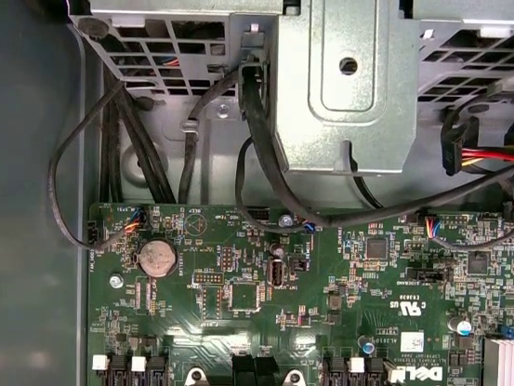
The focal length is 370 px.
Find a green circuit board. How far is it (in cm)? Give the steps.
Location: (378, 283)
Edge pixels: (89, 274), (485, 336)
Span in pixels = sqrt((485 - 89)^2 + (336 - 274)^2) = 401 px
True span: about 22.8 cm
Distance = focal length * true span / span in pixels = 370 * 22.8 / 401 = 21.0 cm
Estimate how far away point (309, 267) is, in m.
0.207
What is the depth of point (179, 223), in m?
0.206
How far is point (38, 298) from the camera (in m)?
0.161
